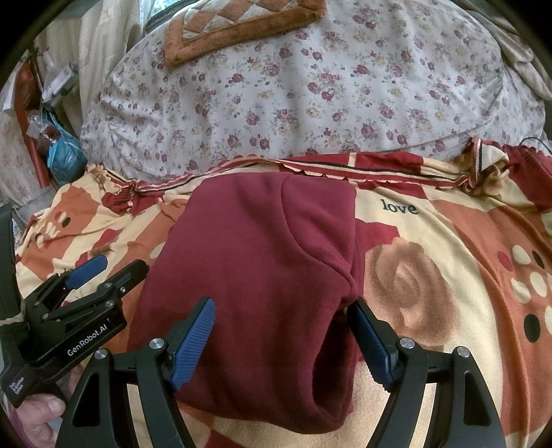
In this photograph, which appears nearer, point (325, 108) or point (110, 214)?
point (325, 108)

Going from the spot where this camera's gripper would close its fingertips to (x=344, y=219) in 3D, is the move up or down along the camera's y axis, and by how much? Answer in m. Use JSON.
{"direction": "up", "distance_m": 0.057}

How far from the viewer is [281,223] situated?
0.552ft

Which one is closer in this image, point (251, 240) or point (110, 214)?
point (251, 240)

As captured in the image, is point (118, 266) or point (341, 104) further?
point (341, 104)

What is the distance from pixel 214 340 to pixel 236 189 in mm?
162

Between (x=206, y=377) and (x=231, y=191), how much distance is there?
0.606 feet

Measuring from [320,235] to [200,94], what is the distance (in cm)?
43.9

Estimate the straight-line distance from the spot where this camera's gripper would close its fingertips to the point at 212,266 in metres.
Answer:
0.06

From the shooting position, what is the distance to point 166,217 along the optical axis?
1.179 ft

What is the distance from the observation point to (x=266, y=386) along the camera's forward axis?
8.4 centimetres

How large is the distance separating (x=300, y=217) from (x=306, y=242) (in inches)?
1.06

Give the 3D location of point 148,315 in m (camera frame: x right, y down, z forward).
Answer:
(-0.099, 0.054, 0.135)

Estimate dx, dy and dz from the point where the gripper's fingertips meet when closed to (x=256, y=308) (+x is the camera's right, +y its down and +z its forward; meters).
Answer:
(-0.014, 0.003, -0.004)

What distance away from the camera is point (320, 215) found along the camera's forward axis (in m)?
0.17

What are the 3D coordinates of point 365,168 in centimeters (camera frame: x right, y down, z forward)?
(15.2, -13.1, 32.8)

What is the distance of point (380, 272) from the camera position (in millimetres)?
183

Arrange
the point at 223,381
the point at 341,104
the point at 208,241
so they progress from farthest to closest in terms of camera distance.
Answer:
the point at 341,104, the point at 208,241, the point at 223,381

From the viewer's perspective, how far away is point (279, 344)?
9.9 centimetres

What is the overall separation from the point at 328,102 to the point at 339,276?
0.35 meters

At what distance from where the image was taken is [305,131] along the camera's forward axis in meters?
0.35

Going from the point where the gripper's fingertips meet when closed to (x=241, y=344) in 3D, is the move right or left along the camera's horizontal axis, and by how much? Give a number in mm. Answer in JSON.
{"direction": "left", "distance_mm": 21}

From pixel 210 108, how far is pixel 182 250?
358mm

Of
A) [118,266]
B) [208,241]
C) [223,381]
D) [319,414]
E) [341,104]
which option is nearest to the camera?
[319,414]

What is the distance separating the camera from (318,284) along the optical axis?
0.11 meters

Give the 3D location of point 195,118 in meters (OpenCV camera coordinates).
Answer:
(-0.185, -0.285, 0.393)

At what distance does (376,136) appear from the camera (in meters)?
0.32
